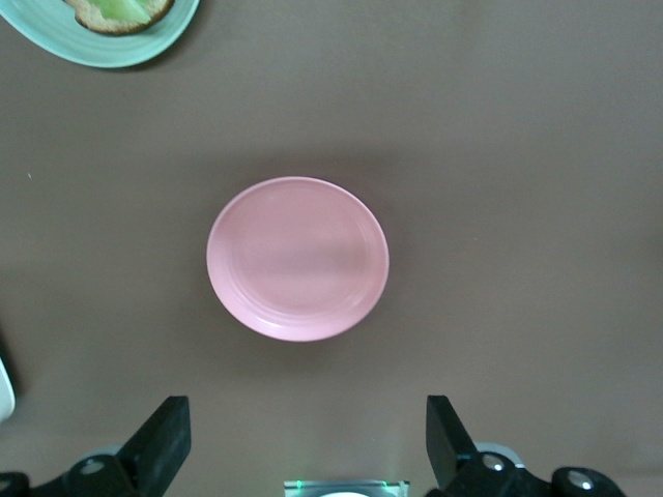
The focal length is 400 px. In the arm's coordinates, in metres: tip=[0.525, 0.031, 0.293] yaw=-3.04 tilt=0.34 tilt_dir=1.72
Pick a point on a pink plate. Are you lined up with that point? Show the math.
Pink plate: pixel (297, 253)
Where the gripper would land: (318, 197)
Error right in the picture ~ -0.026 m
Error up in the picture ~ -0.067 m
Picture right, in the arm's axes = (cos(yaw), sin(yaw)) = (cos(-3.04), sin(-3.04)) = (-0.995, -0.101)
Picture up, in the arm's axes = (-sin(yaw), cos(yaw)) = (0.101, -0.995)
Move = error right * picture right + error up * picture up = -0.026 * (-0.995, -0.101) + (-0.067) * (0.101, -0.995) = (0.019, 0.069) m
New position = tip + move = (0.525, 0.031) + (0.019, 0.069) = (0.544, 0.100) m
Distance to move = sqrt(0.019**2 + 0.069**2) = 0.072 m
Lined up (within 0.02 m)? 0.072 >= 0.02, so no
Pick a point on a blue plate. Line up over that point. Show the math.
Blue plate: pixel (47, 23)
Where the gripper would land: (318, 197)
Error right in the picture ~ -0.233 m
Error up in the picture ~ 0.167 m
Picture right, in the arm's axes = (cos(yaw), sin(yaw)) = (cos(-3.04), sin(-3.04)) = (-0.995, -0.101)
Picture up, in the arm's axes = (-sin(yaw), cos(yaw)) = (0.101, -0.995)
Move = error right * picture right + error up * picture up = -0.233 * (-0.995, -0.101) + 0.167 * (0.101, -0.995) = (0.249, -0.143) m
New position = tip + move = (0.525, 0.031) + (0.249, -0.143) = (0.774, -0.112) m
Distance to move = sqrt(0.249**2 + (-0.143)**2) = 0.287 m
Lined up before moving (within 0.02 m)? 0.287 >= 0.02, so no
